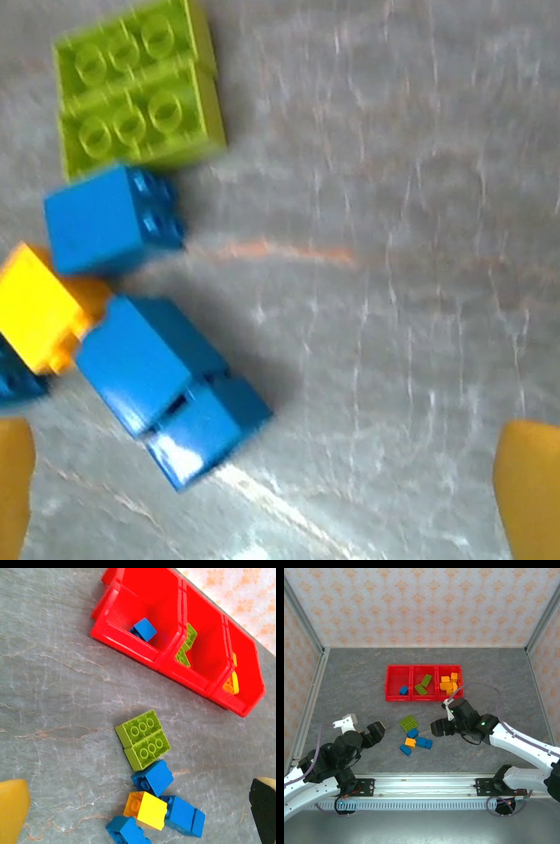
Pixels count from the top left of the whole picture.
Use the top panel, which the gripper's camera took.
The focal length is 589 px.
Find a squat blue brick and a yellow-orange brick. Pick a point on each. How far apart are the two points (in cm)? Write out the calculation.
Squat blue brick: at (112, 217), depth ≈ 21.4 cm
Yellow-orange brick: at (41, 308), depth ≈ 21.8 cm
Gap in the image plane ≈ 4.4 cm
Depth gap = 21.8 - 21.4 = 0.4 cm
Total distance = √(gap in the image plane² + depth gap²) = √(4.4² + 0.4²) = 4.4 cm
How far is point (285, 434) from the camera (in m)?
0.212
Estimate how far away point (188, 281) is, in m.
0.234
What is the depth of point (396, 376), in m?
0.201
